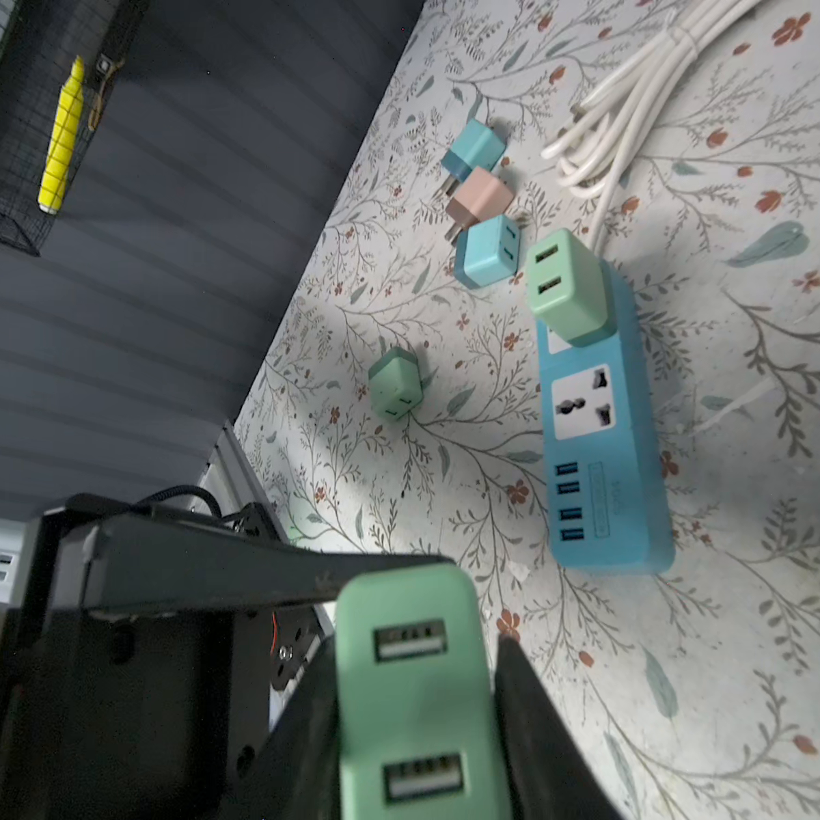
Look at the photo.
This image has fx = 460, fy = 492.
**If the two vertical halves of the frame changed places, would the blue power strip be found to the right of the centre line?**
no

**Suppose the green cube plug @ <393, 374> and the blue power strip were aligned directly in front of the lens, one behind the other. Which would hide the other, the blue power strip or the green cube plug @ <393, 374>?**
the blue power strip

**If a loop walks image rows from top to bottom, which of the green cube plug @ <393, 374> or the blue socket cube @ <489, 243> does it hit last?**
the green cube plug

